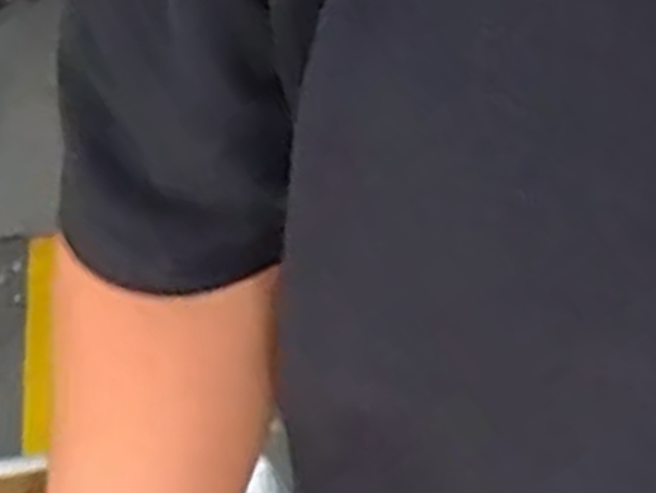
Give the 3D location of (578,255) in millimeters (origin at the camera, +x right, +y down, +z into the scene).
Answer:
(56, 2, 259)

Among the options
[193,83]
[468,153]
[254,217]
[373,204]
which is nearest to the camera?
[468,153]

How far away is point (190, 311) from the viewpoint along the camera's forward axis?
42.1cm

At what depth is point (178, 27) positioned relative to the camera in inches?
13.26

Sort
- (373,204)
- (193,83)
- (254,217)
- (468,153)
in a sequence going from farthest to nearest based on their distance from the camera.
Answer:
(254,217), (193,83), (373,204), (468,153)

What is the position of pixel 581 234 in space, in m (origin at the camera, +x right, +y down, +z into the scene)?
(0.055, -0.002, 0.255)

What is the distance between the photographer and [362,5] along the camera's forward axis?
0.870ft

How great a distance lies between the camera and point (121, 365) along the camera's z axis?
42.4 cm

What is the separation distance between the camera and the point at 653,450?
27.8 centimetres

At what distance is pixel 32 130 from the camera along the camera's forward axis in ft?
6.233

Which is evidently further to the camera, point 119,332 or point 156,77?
point 119,332

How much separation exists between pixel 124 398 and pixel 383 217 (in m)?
0.179

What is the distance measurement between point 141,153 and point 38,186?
59.62 inches

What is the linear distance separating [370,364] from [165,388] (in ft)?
0.377

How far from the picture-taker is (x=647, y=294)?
25.3 centimetres

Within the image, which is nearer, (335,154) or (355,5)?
(355,5)

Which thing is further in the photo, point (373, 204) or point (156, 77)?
point (156, 77)

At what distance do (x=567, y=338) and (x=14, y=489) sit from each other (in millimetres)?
526

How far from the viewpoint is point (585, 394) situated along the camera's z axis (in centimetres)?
28.4

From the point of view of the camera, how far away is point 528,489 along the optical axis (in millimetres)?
323

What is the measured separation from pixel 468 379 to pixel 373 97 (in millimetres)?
86

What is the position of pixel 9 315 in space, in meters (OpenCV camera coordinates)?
(-0.503, 0.109, 1.738)

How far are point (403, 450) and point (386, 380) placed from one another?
32 millimetres
